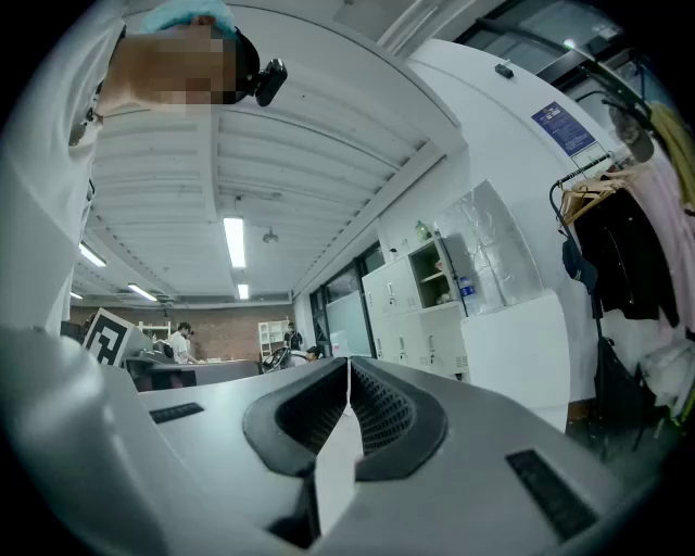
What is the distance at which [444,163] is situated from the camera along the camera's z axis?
4.177 feet

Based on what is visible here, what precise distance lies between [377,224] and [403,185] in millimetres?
621

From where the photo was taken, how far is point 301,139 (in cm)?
116.0

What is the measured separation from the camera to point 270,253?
286.9 cm

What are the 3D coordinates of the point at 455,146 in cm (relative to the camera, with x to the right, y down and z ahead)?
(97.4, -118.8, 108.4)

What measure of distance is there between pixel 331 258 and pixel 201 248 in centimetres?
230.7

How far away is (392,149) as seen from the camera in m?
1.380

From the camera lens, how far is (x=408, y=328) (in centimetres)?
118.3

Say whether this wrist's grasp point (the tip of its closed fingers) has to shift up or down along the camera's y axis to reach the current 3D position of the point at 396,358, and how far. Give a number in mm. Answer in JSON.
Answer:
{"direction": "down", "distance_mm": 632}

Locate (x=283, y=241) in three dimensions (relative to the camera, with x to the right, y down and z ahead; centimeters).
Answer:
(-106.4, -60.2, 261.3)

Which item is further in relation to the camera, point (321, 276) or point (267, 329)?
point (267, 329)

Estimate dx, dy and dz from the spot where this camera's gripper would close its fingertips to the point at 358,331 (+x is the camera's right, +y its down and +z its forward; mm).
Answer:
(220, 968, 2888)

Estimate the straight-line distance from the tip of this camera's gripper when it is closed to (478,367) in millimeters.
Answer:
965

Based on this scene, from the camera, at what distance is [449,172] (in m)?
1.247

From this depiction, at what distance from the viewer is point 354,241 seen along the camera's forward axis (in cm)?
258.9

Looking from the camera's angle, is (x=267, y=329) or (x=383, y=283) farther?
(x=267, y=329)

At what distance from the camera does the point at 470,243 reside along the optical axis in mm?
801

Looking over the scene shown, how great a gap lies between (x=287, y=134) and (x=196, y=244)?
2232 mm

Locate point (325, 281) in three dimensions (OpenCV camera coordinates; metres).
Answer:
(-0.577, 0.111, 4.211)

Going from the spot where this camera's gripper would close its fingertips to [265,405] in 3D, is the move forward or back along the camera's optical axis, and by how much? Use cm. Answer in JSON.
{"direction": "back", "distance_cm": 5.3}

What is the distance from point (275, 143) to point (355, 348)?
10.807 feet

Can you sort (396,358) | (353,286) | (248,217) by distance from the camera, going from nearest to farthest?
1. (396,358)
2. (248,217)
3. (353,286)

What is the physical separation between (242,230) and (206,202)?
47.9 centimetres

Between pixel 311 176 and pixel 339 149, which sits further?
pixel 311 176

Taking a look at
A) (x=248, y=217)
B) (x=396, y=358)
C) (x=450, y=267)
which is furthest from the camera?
(x=248, y=217)

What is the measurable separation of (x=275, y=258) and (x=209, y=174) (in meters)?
2.186

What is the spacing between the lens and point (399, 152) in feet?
4.660
